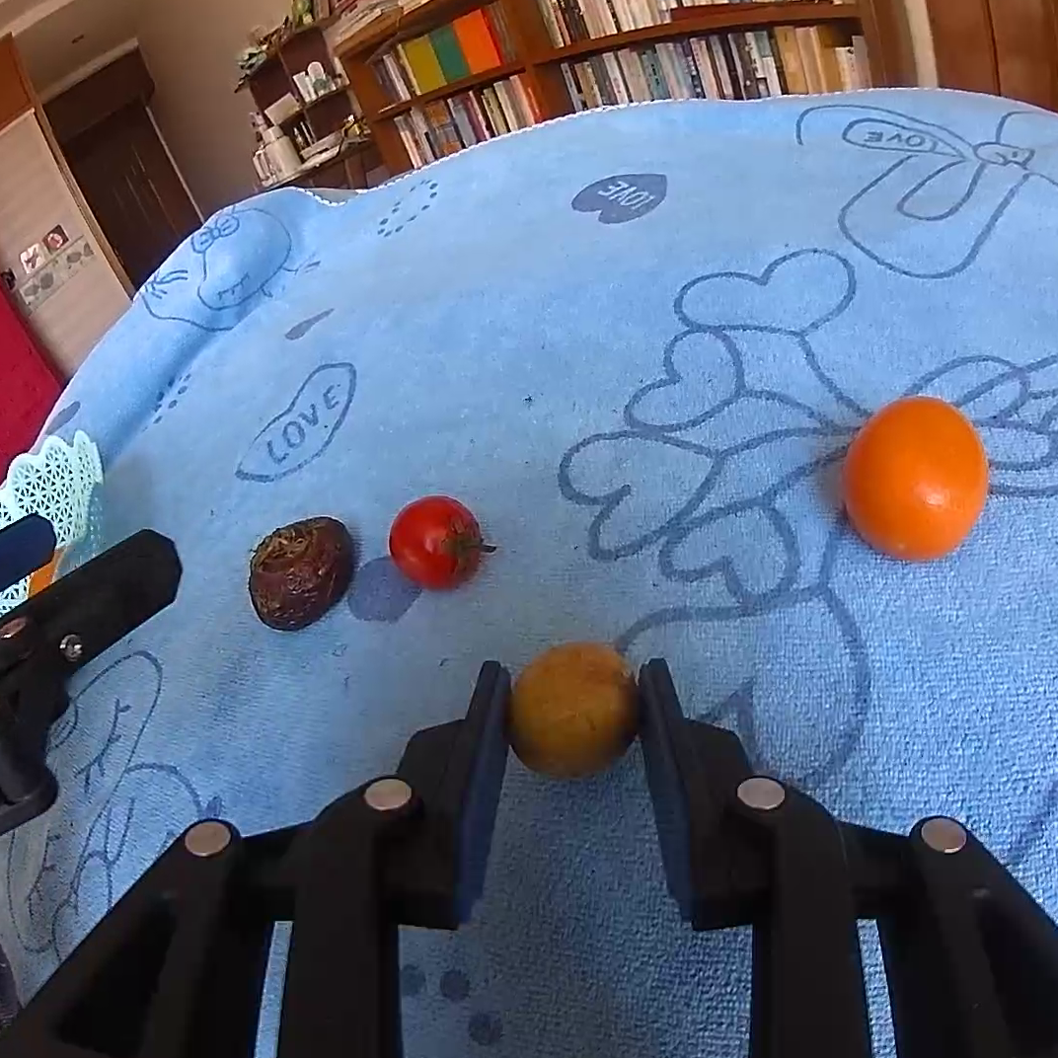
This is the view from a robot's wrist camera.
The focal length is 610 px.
Is the pixel column number of the orange at pixel 916,478 higher than that of the image's centre column? Answer in JSON.
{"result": "yes"}
Suppose a fan blew on the blue towel at pixel 778,219 from the side that faces the centre of the picture. Which way would it get pushed, right or left? Answer in JSON.
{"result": "right"}
Sweeping across the image from its right edge, which of the cherry tomato at pixel 434,542 or the orange at pixel 916,478 would the gripper draw level with first? Answer in JSON.
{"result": "the orange"}
